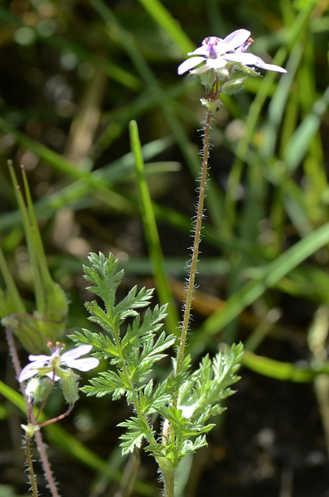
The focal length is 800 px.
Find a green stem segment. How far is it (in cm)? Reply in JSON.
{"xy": [195, 242], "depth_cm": 10.2}
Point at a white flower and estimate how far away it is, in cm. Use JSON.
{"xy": [226, 53], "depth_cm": 10.4}
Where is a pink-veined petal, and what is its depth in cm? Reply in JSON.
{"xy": [252, 61], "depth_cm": 9.8}
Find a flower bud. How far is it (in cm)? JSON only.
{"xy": [70, 389], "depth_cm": 10.6}
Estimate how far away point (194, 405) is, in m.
0.11
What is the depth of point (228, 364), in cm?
11.1
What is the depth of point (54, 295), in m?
0.13
